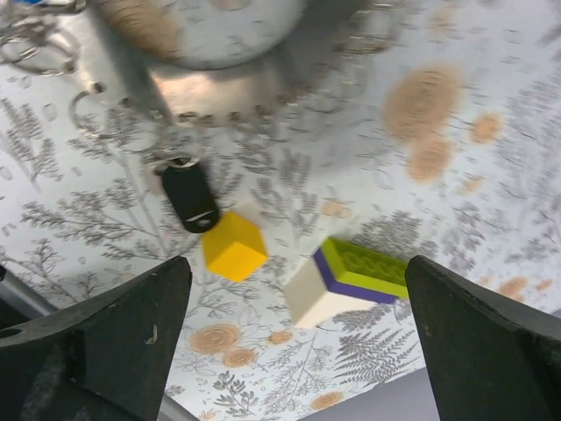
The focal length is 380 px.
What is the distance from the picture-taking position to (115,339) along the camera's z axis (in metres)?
0.090

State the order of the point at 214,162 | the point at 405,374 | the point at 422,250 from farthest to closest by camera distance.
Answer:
the point at 405,374 → the point at 422,250 → the point at 214,162

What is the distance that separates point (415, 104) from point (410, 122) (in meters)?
0.011

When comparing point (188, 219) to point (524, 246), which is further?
point (524, 246)

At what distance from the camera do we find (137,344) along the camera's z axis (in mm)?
102

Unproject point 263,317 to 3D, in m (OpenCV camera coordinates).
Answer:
(-0.013, 0.082, 0.294)

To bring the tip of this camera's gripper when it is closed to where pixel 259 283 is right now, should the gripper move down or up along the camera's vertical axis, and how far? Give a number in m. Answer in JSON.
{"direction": "down", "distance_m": 0.031}

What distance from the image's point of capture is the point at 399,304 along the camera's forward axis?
339 millimetres

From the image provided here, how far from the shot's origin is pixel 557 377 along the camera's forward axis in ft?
0.193

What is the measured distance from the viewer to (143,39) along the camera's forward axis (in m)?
0.150

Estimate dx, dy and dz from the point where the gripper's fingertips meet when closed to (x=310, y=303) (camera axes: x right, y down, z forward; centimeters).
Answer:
(1.3, 4.1, 9.8)

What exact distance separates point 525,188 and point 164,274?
0.275m

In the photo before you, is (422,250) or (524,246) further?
(524,246)

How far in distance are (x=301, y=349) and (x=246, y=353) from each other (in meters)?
0.053

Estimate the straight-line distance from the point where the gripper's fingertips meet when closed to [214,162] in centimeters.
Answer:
7.4

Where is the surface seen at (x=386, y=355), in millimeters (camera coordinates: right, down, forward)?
(115, 158, 404)

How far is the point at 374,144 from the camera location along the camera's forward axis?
0.213 meters

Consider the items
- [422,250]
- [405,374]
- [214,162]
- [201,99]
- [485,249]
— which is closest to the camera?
[201,99]

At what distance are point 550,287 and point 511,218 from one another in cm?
18.1

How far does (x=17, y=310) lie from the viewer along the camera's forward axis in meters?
0.221

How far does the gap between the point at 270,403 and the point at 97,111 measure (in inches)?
13.69

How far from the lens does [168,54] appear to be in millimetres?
156

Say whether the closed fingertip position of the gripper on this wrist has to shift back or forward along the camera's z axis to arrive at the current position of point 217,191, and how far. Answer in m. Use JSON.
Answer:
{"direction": "forward", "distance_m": 0.056}

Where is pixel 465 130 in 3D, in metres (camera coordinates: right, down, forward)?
(0.113, -0.049, 0.224)

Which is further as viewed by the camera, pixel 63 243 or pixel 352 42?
pixel 63 243

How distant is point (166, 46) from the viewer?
154mm

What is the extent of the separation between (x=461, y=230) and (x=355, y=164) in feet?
0.425
